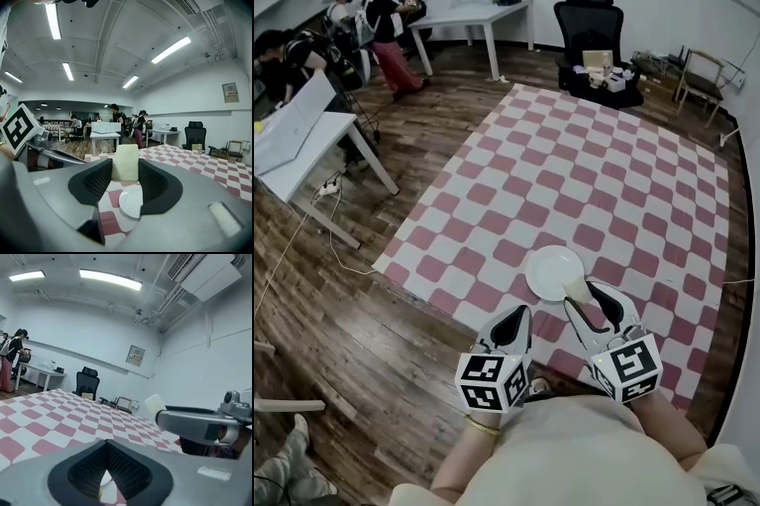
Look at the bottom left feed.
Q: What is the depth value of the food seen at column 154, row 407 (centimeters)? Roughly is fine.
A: The depth of the food seen at column 154, row 407 is 15 cm.
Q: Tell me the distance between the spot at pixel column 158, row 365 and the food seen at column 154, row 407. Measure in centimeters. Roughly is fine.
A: Between the spot at pixel column 158, row 365 and the food seen at column 154, row 407, the distance is 312 cm.
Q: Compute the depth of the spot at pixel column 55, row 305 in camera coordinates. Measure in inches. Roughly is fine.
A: The range from the camera to the spot at pixel column 55, row 305 is 101 in.
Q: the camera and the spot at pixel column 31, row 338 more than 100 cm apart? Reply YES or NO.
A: YES
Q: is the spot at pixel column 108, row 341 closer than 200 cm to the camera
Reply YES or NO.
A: NO
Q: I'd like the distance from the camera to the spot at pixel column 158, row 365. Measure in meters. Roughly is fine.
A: Seen from the camera, the spot at pixel column 158, row 365 lies at a depth of 3.09 m.
